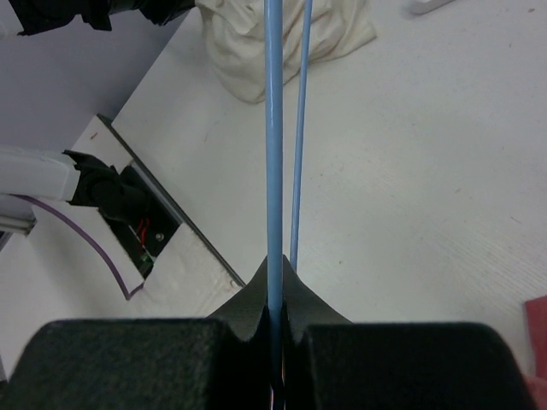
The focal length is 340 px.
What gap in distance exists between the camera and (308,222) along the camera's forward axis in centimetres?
45.8

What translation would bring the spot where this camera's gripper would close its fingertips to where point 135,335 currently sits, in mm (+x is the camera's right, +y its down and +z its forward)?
(-13, -5, -116)

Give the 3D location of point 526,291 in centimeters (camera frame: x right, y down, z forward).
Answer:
(24.6, 8.2, 33.2)

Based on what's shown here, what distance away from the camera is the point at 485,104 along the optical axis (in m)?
0.391

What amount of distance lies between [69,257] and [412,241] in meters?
0.648

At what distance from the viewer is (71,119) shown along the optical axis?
715mm

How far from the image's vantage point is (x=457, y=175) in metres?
0.387

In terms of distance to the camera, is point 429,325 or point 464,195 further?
point 464,195

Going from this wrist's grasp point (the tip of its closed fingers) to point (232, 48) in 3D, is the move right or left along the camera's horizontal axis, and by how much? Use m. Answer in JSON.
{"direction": "left", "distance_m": 0.070}

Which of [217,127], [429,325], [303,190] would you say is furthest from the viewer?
[217,127]

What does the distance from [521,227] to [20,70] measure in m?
0.819

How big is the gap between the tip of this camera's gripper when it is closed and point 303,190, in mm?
328

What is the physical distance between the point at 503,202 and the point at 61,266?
767 mm

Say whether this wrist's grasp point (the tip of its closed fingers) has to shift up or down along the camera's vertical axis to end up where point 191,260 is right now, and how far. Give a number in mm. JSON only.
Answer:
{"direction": "down", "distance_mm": 62}

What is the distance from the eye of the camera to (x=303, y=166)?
0.482 metres

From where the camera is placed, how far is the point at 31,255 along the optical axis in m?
0.736

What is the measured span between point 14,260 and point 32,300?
13.3 cm

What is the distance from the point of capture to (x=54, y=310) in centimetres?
65.5

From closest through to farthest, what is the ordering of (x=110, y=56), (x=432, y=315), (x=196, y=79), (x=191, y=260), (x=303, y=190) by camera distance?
(x=432, y=315)
(x=303, y=190)
(x=191, y=260)
(x=196, y=79)
(x=110, y=56)

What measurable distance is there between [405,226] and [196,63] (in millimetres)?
498

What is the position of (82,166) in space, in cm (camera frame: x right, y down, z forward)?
(-28.1, -6.3, 47.3)

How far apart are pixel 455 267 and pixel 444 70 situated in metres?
0.248

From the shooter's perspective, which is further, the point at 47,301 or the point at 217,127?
the point at 47,301

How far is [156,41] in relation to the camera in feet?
2.403

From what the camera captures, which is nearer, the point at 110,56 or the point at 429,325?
the point at 429,325

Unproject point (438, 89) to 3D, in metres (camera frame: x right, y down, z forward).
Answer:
(0.199, -0.153, 0.421)

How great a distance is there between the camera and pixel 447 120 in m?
0.407
